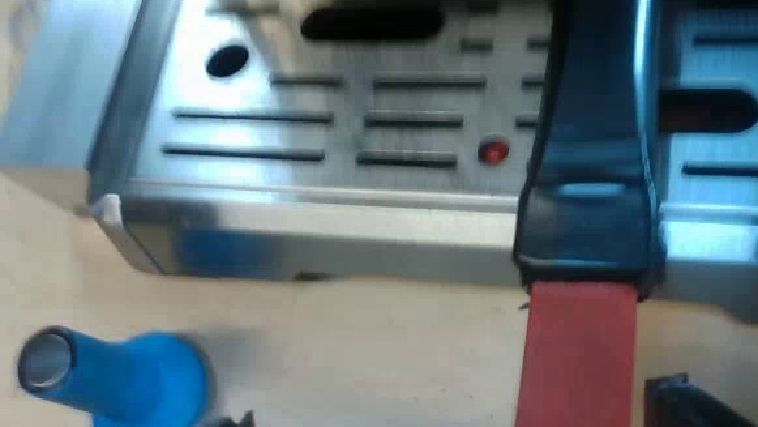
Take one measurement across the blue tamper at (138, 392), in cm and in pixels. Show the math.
Real size ≈ 6.8 cm
Edge pixels: (22, 386), (206, 397)
Apparent size = √((206 - 22)² + (397 - 386)²) = 184 px
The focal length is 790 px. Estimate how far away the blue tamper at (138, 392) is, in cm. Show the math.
Depth = focal length · real size / apparent size = 790 · 6.8 / 184 = 29.2 cm
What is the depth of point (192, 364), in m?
0.320
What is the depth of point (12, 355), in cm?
36.0
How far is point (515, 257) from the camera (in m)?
0.146
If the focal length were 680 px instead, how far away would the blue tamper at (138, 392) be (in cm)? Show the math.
Depth = focal length · real size / apparent size = 680 · 6.8 / 184 = 25.1 cm
